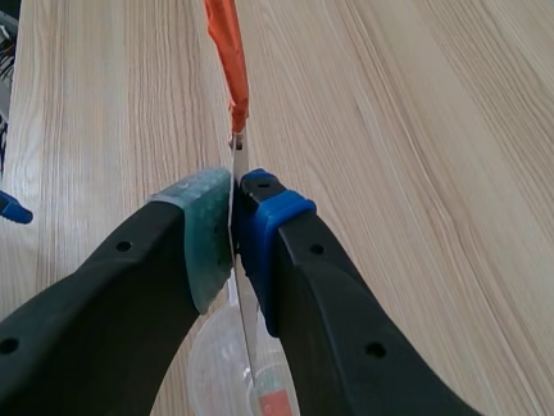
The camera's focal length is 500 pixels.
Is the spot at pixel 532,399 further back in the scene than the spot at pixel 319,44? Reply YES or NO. NO
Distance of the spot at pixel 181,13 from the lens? 57 centimeters
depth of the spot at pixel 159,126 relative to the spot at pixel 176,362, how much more 11 centimeters
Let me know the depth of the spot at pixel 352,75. 51 centimeters
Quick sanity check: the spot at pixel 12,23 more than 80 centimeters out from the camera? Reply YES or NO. YES
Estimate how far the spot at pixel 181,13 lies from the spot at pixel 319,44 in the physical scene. 17 centimeters
